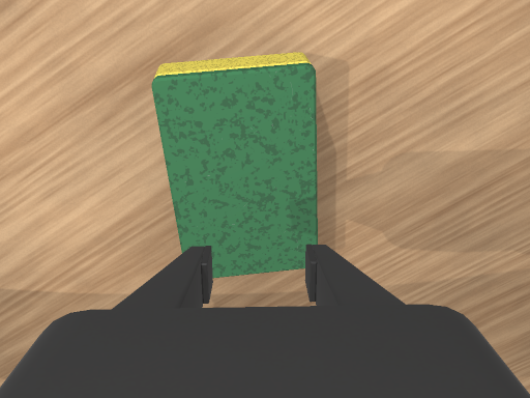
Operator: to point at the sponge seen at [241, 158] how must the gripper move in left right and up down
(a) left by 0 inches, down by 1 inch
(b) left by 0 inches, up by 1 inch
Robot: b
Operator: to point at the surface at [404, 74] how must the gripper move in left right and up down
(a) left by 3 inches, up by 2 inches
(b) right by 3 inches, up by 2 inches
(c) right by 3 inches, down by 2 inches
(d) left by 3 inches, down by 2 inches
Robot: b
Operator: to point at the surface at [305, 82] how must the gripper move in left right and up down
(a) right by 1 inch, down by 2 inches
(b) right by 1 inch, up by 2 inches
Robot: b
Operator: to point at the surface at [186, 38] how must the gripper move in left right and up down
(a) right by 1 inch, up by 3 inches
(b) right by 1 inch, down by 3 inches
(c) left by 1 inch, down by 3 inches
(d) left by 1 inch, up by 3 inches
Robot: d
